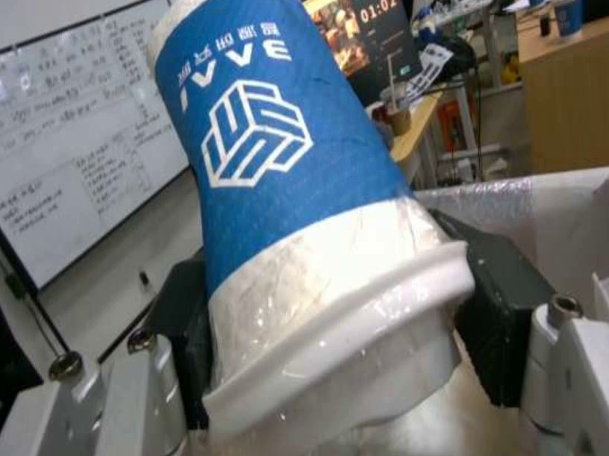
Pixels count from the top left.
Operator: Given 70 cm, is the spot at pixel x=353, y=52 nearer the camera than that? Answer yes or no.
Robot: no
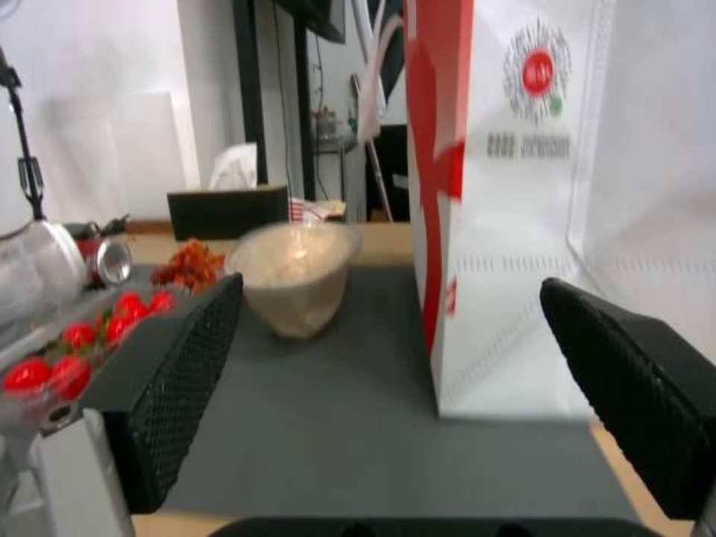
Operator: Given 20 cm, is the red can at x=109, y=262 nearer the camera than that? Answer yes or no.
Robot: no
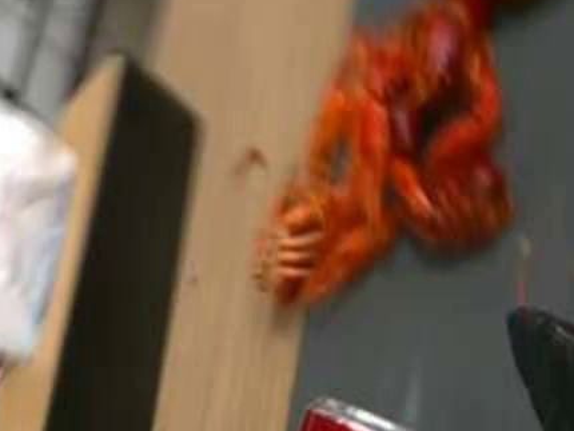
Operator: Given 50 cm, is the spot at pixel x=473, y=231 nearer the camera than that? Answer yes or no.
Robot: yes
